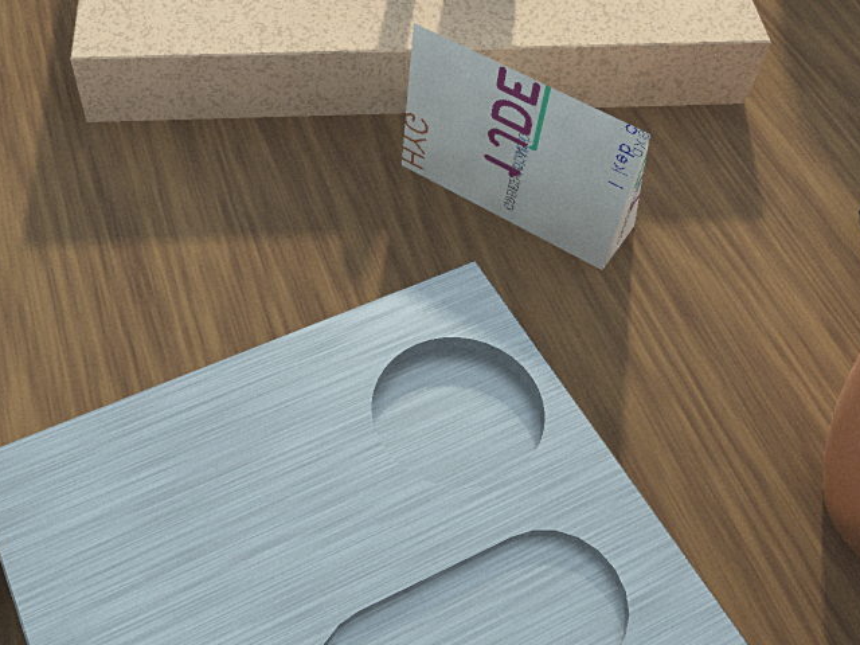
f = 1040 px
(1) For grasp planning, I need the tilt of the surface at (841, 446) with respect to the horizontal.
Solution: About 81 degrees
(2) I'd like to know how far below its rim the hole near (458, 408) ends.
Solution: About 5 millimetres
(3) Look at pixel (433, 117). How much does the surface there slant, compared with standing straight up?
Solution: About 0 degrees
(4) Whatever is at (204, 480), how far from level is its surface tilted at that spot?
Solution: About 0 degrees
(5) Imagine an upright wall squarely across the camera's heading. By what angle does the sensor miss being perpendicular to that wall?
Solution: About 35 degrees
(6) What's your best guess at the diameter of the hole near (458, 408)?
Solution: About 40 millimetres
